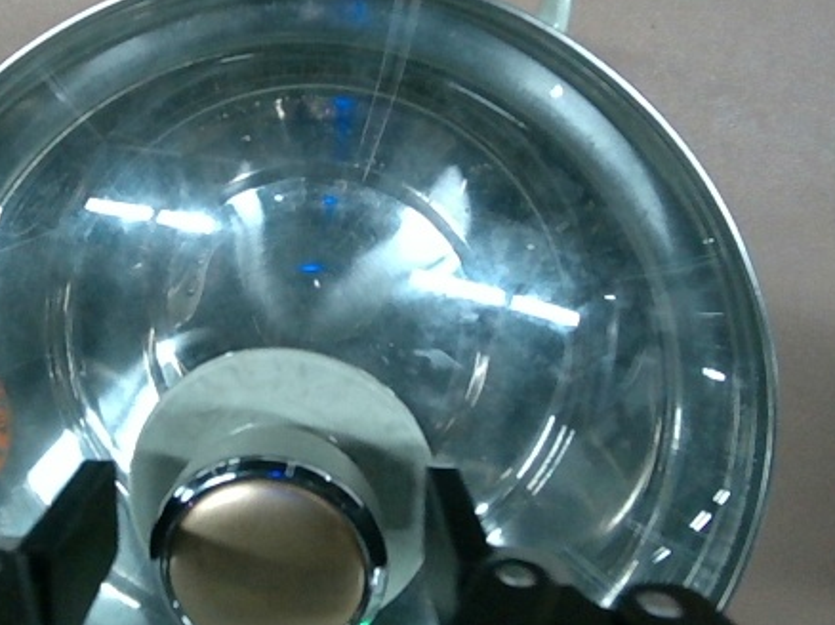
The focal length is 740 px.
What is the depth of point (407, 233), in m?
0.207
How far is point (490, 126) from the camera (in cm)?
19.0
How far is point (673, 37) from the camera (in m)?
0.299
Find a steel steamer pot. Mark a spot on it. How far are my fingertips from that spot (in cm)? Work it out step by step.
Where the fingertips would meet: at (270, 521), depth ~ 16.4 cm
Steel steamer pot: at (283, 235), depth ~ 21.0 cm
Ahead = object depth - fingertip depth = 21.0 - 16.4 = 4.6 cm
Right of the fingertips ~ 0.1 cm
Down from the fingertips ~ -6.4 cm
Straight-line distance = sqrt(ahead**2 + right**2 + down**2) = sqrt(4.6**2 + 0.1**2 + (-6.4)**2) = 7.9 cm
